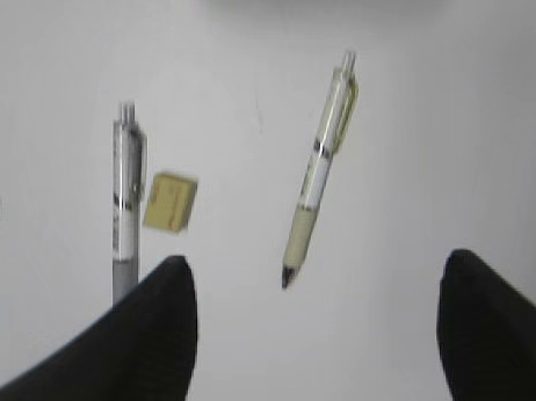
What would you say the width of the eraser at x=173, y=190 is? That'd be about 2.4cm.
